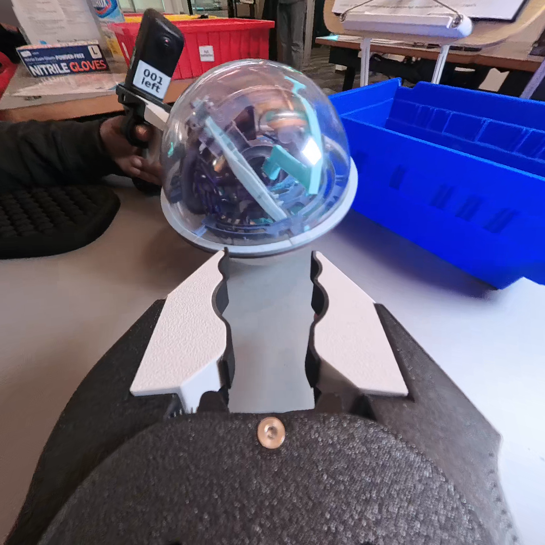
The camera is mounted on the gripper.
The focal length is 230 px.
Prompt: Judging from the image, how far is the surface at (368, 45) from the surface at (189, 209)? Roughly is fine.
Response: about 52 centimetres

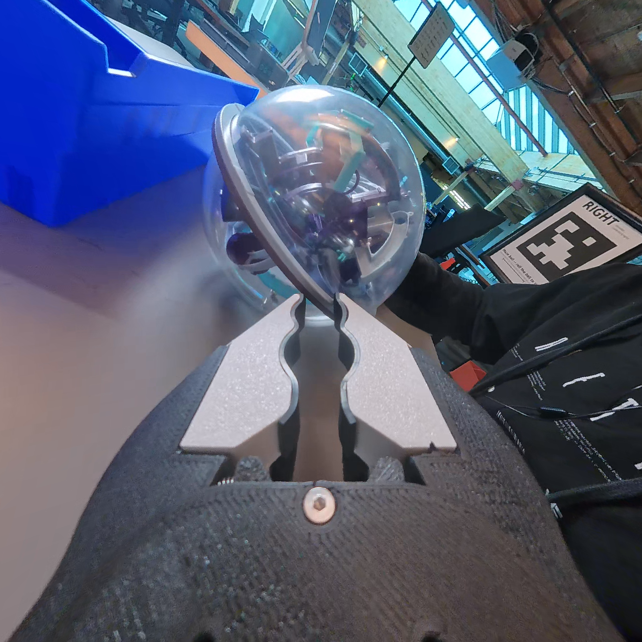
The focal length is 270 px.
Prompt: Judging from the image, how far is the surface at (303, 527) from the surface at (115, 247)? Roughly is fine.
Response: about 20 centimetres

